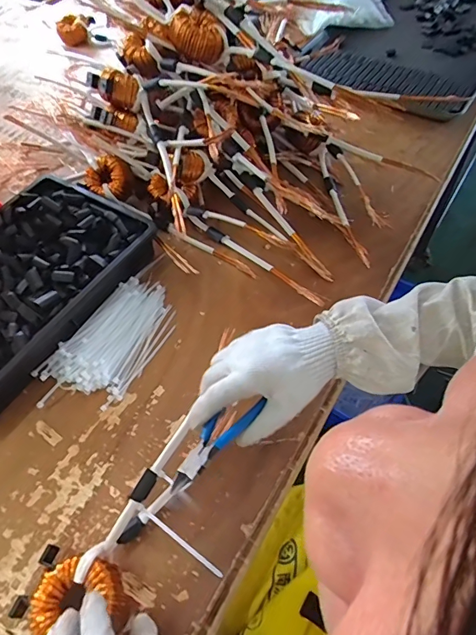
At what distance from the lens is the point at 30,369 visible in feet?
1.765

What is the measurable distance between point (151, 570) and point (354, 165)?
0.665 meters

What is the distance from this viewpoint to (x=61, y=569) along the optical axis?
396mm

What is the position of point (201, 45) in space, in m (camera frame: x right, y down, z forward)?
(-0.052, -0.390, 0.601)

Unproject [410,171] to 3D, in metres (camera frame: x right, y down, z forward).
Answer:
(0.281, -0.238, 0.684)

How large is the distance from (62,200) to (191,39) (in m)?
0.301

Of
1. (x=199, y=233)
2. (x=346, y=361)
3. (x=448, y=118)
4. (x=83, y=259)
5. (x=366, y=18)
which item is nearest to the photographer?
(x=346, y=361)

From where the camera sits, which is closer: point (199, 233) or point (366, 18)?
point (199, 233)

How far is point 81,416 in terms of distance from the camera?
523mm

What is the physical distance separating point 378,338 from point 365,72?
756 mm

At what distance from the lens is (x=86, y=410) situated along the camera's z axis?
527 mm

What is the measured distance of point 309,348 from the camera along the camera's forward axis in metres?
0.392

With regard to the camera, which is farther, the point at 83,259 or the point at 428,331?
the point at 83,259

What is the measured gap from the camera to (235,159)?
0.643m

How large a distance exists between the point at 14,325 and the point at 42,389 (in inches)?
3.61

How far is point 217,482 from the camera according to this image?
18.72 inches

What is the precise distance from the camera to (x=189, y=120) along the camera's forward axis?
0.662 m

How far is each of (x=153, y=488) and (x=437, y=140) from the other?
2.612ft

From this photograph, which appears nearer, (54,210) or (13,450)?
(13,450)

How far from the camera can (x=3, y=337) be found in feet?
1.771

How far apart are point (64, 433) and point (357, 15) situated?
3.618ft

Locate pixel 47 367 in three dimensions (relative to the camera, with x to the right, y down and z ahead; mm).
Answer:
(-249, 66, 549)

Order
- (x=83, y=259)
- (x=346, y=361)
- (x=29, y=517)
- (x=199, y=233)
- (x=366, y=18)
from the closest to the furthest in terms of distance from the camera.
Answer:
(x=346, y=361), (x=29, y=517), (x=83, y=259), (x=199, y=233), (x=366, y=18)
